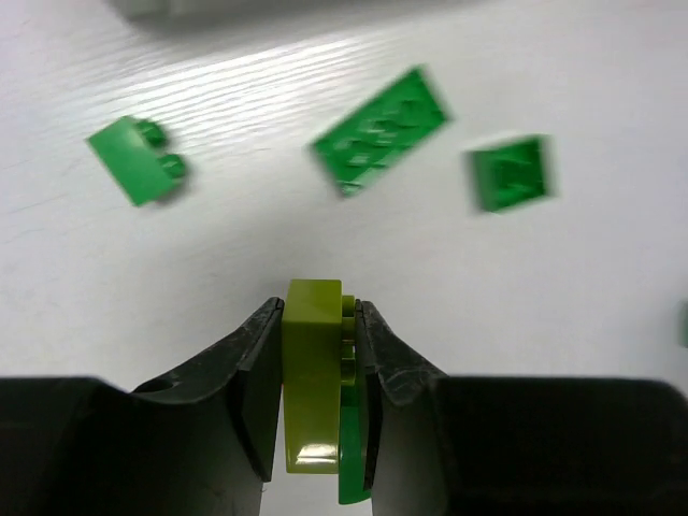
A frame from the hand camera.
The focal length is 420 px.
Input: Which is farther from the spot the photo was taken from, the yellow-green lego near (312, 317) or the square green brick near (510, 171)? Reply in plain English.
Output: That's the square green brick.
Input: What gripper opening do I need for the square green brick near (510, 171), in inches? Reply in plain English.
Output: roughly 1.4 inches
